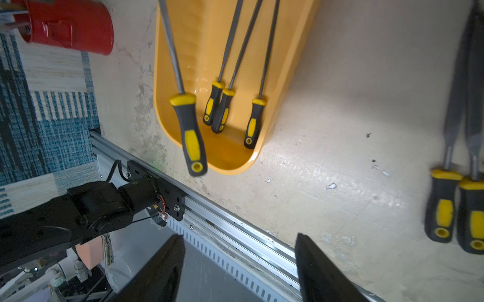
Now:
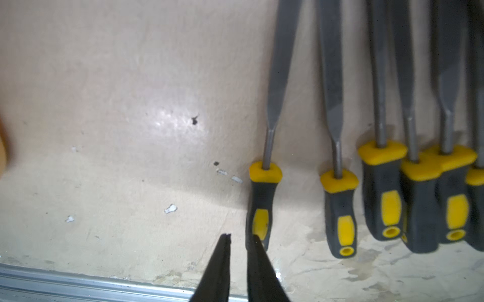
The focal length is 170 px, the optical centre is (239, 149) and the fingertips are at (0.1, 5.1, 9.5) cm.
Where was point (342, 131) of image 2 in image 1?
[480, 149]
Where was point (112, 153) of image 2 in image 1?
[313, 147]
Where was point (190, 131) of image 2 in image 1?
[362, 141]
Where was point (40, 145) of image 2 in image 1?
[281, 139]
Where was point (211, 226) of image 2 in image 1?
[355, 205]
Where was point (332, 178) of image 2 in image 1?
[468, 180]
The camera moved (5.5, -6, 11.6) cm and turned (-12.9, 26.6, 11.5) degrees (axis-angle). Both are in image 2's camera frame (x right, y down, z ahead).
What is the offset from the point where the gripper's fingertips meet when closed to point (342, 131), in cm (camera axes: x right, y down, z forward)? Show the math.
Match in image 1: (480, 149)
Lens distortion: small
Corrected for the turn = (480, 149) rotated by (12.9, -26.6, -11.5) degrees = (329, 90)
Parallax in y = 90 - 131 = -41 px
Pixels from centre = 90 - 149 = -59 px
Depth = (focal length * move down - pixels from centre * move ahead) / parallax = (170 * (-6) - (-59) * 11.6) / (-41) = (-1020 - (-684.4)) / (-41) = -335.6 / (-41) = 8.2 cm
Right of the camera = (x - centre x) * depth / focal length = (342 - 239) * 8.2 / 170 = 5.0 cm
Down from the camera = (y - centre y) * depth / focal length = (131 - 149) * 8.2 / 170 = -0.9 cm
Offset = (right, down, depth) - fingertips = (5.0, -0.9, 8.2) - (0.1, 5.1, 9.5) = (4.9, -6.0, -1.3) cm
Is that point where the fingertips would close? no
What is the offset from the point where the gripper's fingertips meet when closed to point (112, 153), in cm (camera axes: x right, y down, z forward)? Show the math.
Match in image 1: (313, 147)
Lens distortion: small
Corrected for the turn = (313, 147) rotated by (12.9, -26.6, -11.5) degrees = (225, 103)
Parallax in x = 225 - 112 = 113 px
Pixels from centre = 225 - 239 = -14 px
Depth = (focal length * move right - pixels from centre * move ahead) / parallax = (170 * 5.5 - (-14) * 11.6) / 113 = (935 - (-162.4)) / 113 = 1097.4 / 113 = 9.7 cm
Right of the camera = (x - centre x) * depth / focal length = (112 - 239) * 9.7 / 170 = -7.2 cm
Down from the camera = (y - centre y) * depth / focal length = (153 - 149) * 9.7 / 170 = 0.2 cm
Offset = (right, down, depth) - fingertips = (-7.2, 0.2, 9.7) - (0.1, 5.1, 9.5) = (-7.3, -4.9, 0.2) cm
Is that point where the fingertips would close? no
